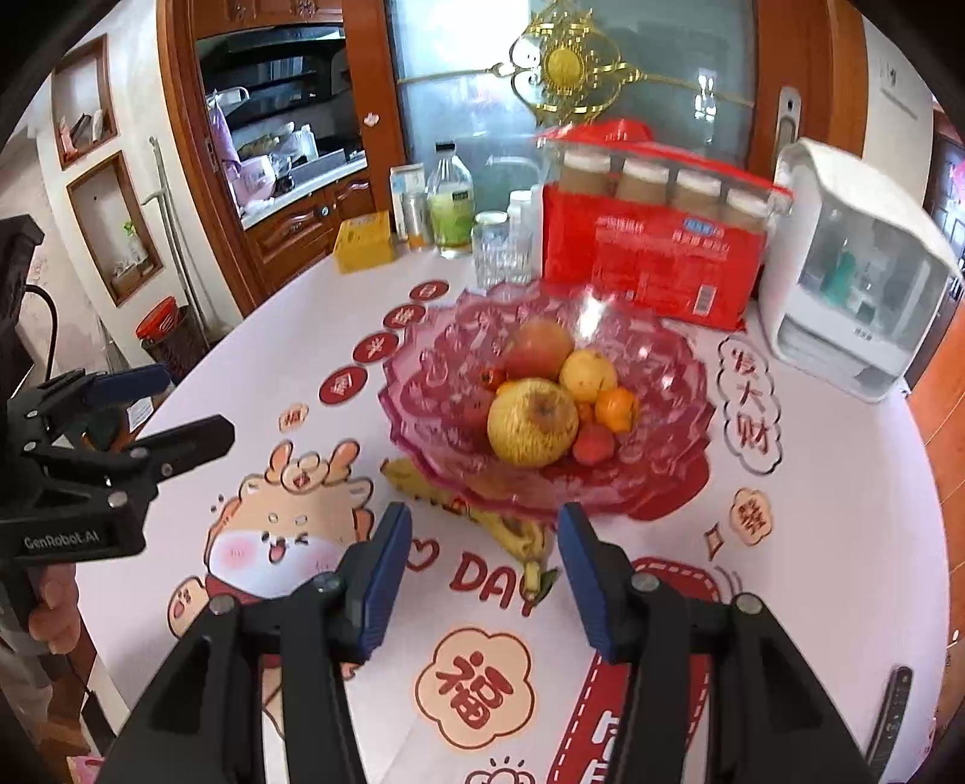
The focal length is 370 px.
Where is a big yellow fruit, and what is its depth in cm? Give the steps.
Position in the image: (532, 423)
Endpoints: (487, 423), (578, 423)
Size in pixels = 578 - 487 = 91 px
Real size ~ 6.9 cm
Depth = focal length * real size / size in pixels = 370 * 6.9 / 91 = 28.1 cm
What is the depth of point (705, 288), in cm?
37.8
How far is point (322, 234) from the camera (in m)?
1.391
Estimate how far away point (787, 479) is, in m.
0.271
